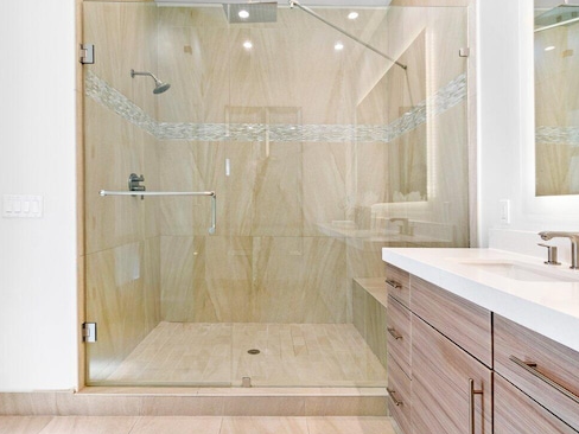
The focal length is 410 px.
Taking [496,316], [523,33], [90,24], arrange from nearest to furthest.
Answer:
1. [496,316]
2. [523,33]
3. [90,24]

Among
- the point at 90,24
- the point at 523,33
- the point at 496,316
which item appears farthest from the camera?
the point at 90,24

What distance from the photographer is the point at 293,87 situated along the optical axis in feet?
8.26

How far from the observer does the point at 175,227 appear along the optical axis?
2.53 m

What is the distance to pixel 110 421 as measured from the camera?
6.74 feet

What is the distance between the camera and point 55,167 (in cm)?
210

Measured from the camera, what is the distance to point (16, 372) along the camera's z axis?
2.11 meters

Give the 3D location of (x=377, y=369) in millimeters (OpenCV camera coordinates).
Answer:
(495, 853, 2298)

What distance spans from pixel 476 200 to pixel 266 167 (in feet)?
3.92

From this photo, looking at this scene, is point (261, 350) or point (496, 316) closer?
point (496, 316)

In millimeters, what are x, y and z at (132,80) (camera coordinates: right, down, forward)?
(-978, -853, 2498)

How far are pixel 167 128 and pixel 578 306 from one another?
229cm

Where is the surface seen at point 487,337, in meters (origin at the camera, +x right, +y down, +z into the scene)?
(0.52, 0.31, 1.07)

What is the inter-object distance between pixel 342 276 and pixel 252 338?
675mm

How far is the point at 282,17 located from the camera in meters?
2.43

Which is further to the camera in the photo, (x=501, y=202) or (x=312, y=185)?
(x=312, y=185)

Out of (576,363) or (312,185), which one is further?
(312,185)

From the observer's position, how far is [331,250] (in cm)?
257

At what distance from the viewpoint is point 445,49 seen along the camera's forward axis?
226 centimetres

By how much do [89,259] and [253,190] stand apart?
0.99m

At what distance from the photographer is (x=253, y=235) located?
252 cm

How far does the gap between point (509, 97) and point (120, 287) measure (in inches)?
93.4

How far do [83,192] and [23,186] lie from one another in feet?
0.94
